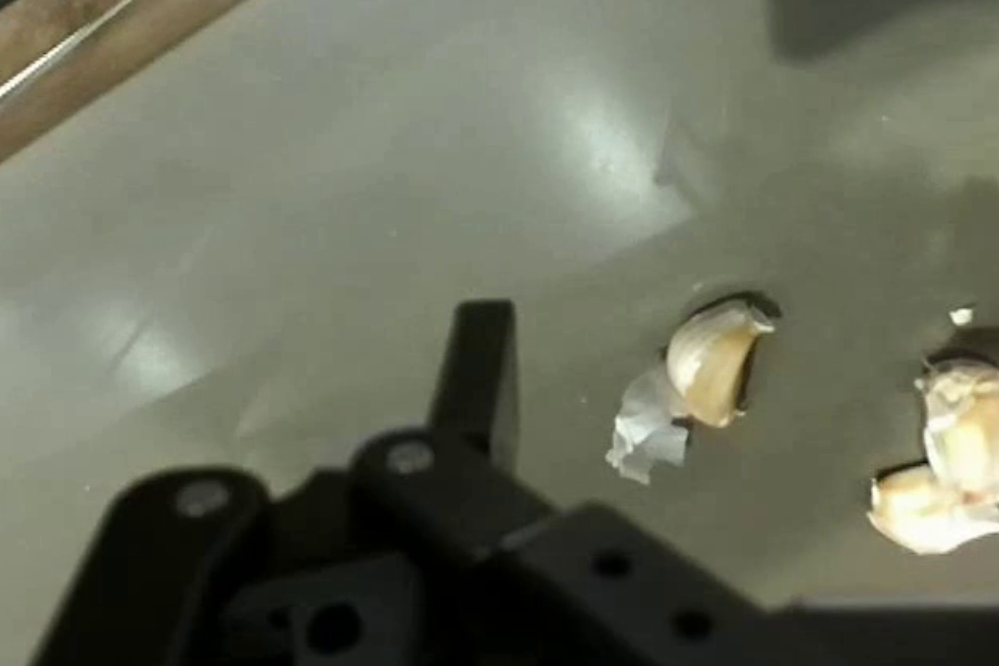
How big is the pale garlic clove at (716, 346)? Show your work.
Actual size ~ 2.8 cm
Opposite edges: (689, 415), (736, 299)
Size in pixels = sqrt((736 - 689)**2 + (415 - 299)**2) = 125 px
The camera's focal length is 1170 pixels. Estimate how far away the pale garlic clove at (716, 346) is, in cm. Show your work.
Depth = focal length * actual size / size in pixels = 1170 * 2.8 / 125 = 26.2 cm
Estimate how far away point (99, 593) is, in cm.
9.5
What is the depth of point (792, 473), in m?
0.290
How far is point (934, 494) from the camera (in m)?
0.273
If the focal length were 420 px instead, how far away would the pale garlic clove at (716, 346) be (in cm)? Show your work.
Depth = focal length * actual size / size in pixels = 420 * 2.8 / 125 = 9.4 cm
